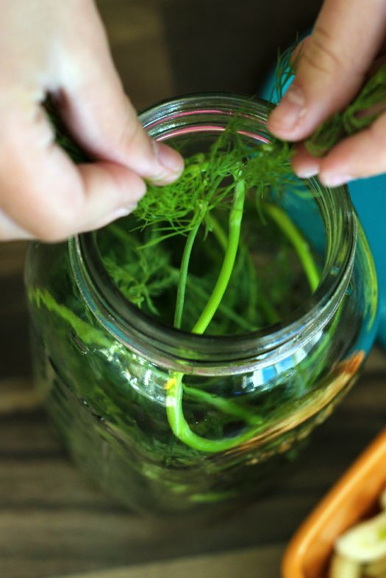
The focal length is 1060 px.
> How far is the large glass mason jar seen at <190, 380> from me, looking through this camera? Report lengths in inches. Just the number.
13.7
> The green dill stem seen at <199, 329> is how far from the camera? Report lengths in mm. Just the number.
335
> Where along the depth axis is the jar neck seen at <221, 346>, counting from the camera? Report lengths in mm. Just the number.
311
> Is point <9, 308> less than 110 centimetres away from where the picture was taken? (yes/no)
yes
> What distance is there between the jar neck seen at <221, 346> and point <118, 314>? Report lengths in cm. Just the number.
3.3
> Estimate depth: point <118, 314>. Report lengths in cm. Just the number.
31.8
